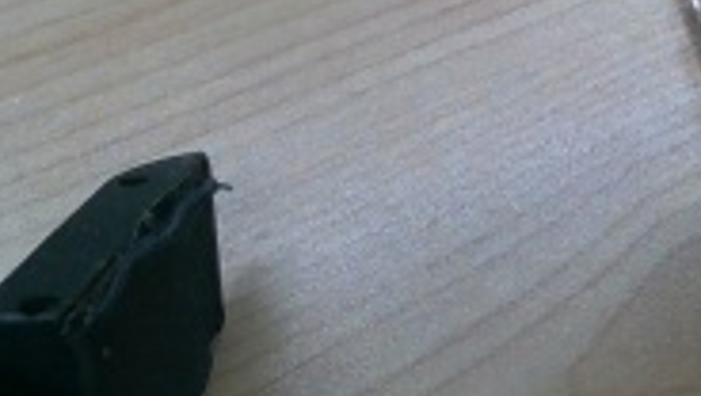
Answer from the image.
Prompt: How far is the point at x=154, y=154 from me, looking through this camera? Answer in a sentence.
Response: The point at x=154, y=154 sits 120 millimetres from the camera.

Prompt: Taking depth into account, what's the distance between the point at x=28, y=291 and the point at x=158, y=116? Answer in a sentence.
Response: Taking depth into account, the point at x=28, y=291 and the point at x=158, y=116 are 58 millimetres apart.

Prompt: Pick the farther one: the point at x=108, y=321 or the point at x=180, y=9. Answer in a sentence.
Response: For the point at x=108, y=321 versus the point at x=180, y=9, the deeper object is the point at x=180, y=9.

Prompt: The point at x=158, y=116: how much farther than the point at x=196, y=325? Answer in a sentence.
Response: The range offset of the point at x=158, y=116 beyond the point at x=196, y=325 is 36 millimetres.

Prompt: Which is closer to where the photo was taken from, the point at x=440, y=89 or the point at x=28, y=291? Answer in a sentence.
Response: Weighing the point at x=440, y=89 against the point at x=28, y=291 for camera distance, the nearer is the point at x=28, y=291.

